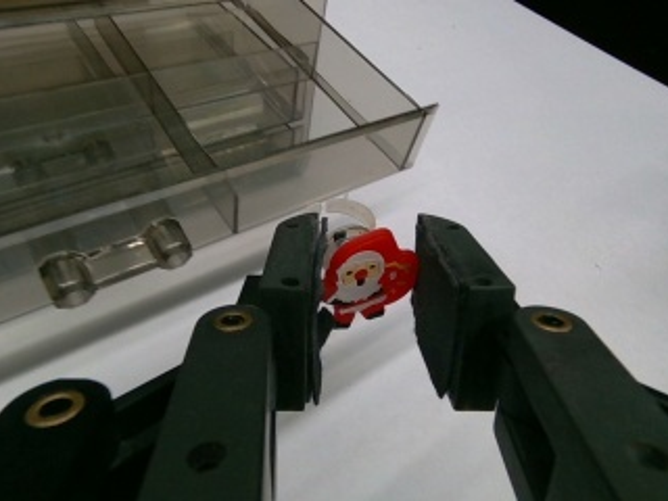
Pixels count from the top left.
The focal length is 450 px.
Ranking point 13,287 and point 69,368 by depth, the farther comes out as point 69,368.
In this image, the depth of point 255,380 is roughly 0.059 m.
Looking through the camera, point 470,224 is about 0.262 m away.
By my estimate, point 666,226 is 0.289 m from the camera.
